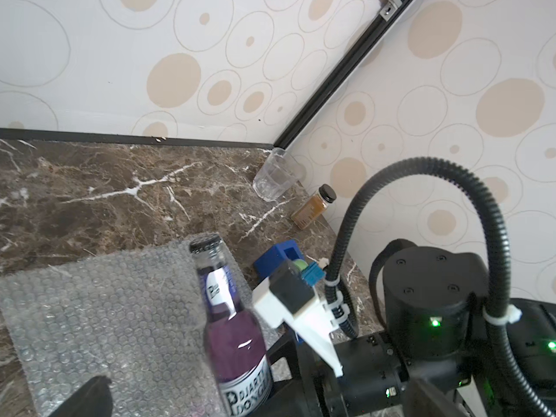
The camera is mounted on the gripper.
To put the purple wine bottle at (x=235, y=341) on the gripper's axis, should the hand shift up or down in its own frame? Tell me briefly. Move down.
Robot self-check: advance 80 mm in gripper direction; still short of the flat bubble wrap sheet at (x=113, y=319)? Yes.
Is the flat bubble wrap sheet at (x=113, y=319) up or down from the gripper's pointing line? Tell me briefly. It's down.
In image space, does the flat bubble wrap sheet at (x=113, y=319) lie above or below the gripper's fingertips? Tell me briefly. In the picture, the flat bubble wrap sheet at (x=113, y=319) is above the gripper's fingertips.
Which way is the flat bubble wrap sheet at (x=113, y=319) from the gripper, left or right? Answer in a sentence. To grasp the flat bubble wrap sheet at (x=113, y=319), the jaws have to slide left.
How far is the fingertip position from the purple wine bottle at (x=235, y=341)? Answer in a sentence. The distance separating the purple wine bottle at (x=235, y=341) from the fingertips is 140 mm.
